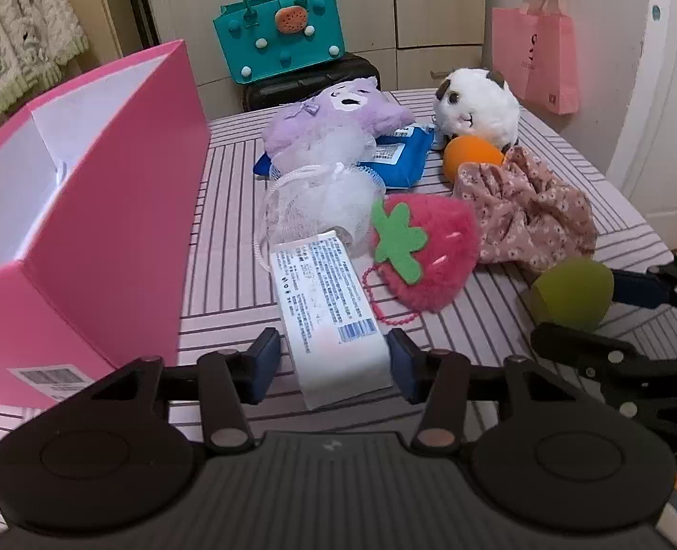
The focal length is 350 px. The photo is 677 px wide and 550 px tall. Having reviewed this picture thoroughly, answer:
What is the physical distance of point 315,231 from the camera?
190mm

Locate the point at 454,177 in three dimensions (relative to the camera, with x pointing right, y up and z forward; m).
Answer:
(0.081, 0.066, 0.228)

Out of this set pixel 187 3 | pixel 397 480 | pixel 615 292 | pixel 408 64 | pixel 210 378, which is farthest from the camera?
pixel 408 64

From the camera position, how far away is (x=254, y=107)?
762 mm

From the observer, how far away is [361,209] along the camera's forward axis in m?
0.19

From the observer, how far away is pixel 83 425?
53 millimetres

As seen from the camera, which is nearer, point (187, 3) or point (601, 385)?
point (601, 385)

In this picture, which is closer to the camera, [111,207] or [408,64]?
[111,207]

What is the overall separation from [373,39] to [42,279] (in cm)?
110.0

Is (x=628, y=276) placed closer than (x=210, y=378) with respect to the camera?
No

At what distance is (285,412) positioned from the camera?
0.15 meters

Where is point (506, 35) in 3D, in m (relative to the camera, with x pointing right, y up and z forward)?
(0.479, 0.660, 0.734)

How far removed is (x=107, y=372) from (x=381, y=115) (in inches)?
8.57

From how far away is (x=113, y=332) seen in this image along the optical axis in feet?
0.38

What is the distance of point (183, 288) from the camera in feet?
0.66

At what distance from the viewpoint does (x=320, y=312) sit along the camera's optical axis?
156 millimetres

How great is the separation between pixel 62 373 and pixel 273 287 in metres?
0.12

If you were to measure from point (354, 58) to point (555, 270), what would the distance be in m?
0.87

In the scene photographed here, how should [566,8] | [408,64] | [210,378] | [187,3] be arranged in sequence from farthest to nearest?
[408,64]
[187,3]
[566,8]
[210,378]

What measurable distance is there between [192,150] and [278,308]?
6.37 inches

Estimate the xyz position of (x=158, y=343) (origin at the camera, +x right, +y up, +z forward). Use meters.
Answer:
(-0.087, -0.034, 0.154)

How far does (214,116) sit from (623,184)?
118.4 centimetres

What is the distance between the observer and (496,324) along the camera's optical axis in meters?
0.17
